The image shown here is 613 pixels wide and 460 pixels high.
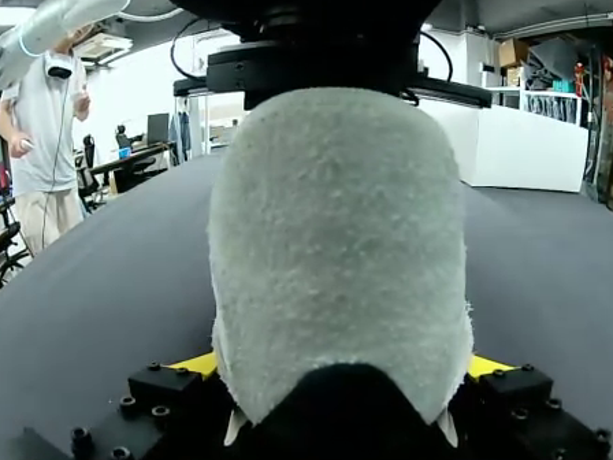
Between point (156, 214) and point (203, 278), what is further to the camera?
point (156, 214)

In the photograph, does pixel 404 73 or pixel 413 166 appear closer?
pixel 413 166

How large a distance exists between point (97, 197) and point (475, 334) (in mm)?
5234

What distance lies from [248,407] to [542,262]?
26.3 cm

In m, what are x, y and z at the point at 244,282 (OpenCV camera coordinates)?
(-0.014, 0.012, 0.063)

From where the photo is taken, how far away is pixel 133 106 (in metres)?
4.229

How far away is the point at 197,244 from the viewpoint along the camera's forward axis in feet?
0.893

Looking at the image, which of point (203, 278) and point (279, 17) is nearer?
point (279, 17)

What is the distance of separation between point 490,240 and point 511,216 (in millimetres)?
96

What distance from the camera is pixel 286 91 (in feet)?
0.325

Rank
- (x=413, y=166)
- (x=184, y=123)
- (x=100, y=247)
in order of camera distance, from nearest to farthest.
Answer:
(x=413, y=166)
(x=100, y=247)
(x=184, y=123)

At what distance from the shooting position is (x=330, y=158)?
5.7 cm

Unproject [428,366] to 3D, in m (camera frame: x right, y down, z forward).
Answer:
(0.028, 0.032, 0.057)

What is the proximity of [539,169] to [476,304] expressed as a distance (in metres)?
0.417

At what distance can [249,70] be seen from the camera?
0.097 m

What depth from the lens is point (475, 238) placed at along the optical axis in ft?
0.809

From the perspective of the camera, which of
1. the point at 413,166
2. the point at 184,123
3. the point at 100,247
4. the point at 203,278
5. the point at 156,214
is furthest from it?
the point at 184,123

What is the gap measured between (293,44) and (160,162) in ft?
14.097

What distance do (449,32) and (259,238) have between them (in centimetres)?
547.4

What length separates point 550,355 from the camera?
0.348 ft

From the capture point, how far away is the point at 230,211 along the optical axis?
0.213ft

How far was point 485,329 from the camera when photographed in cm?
13.7

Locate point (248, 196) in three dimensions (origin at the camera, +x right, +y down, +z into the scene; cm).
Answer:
(-1.3, -0.7, 6.3)
